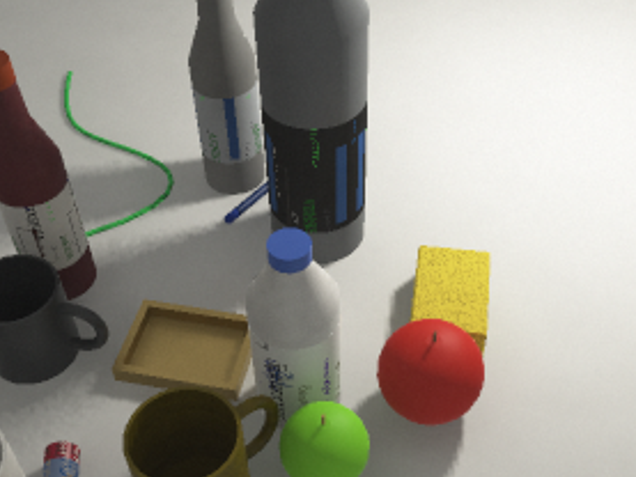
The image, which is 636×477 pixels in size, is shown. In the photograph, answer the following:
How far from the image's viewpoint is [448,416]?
2.154 ft

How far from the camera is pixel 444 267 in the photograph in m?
0.762

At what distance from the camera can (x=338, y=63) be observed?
67.1 cm

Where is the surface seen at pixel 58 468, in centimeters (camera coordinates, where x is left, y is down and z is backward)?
(18.9, 16.9, -64.4)

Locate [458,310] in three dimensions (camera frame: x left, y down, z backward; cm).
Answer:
(-11.4, 6.0, -72.7)

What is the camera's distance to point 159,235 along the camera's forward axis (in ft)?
2.789

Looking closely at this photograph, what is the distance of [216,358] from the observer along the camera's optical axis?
2.429ft

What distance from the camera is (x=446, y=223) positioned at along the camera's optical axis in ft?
2.797

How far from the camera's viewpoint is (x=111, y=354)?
2.461ft

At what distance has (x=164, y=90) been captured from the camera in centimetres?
101.3

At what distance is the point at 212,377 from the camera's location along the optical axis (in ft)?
2.386

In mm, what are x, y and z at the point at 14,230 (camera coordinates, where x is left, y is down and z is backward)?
(248, -6, -735)
